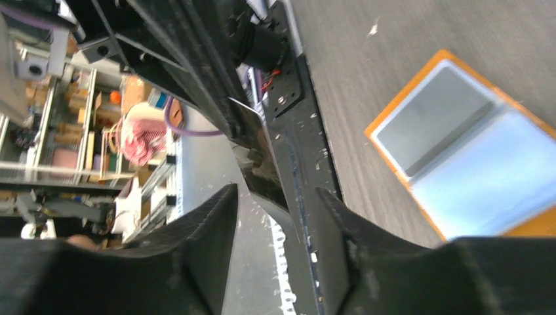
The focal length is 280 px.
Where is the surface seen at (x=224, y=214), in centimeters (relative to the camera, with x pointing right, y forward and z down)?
(-2.2, 11.4, 2.3)

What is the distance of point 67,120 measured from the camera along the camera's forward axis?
349.8 centimetres

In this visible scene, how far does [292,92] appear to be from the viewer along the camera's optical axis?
0.406 meters

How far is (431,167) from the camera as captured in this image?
0.237 m

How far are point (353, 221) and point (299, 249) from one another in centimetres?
27.9

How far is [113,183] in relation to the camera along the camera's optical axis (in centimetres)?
353.4

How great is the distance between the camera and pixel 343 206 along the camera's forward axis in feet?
0.362

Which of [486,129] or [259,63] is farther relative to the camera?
[259,63]

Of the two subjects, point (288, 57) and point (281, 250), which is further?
point (288, 57)

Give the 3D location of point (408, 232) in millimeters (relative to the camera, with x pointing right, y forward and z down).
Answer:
(117, 255, 67)

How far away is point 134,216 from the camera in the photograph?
935 millimetres

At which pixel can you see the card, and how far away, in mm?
(252, 154), 138 mm

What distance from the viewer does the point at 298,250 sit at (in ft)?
1.179

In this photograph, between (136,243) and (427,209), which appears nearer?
(136,243)

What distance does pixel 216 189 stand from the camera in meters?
0.564

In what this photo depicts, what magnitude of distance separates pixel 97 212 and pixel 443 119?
1.036 metres

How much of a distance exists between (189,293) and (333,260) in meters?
0.048

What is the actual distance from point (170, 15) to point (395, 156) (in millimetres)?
222
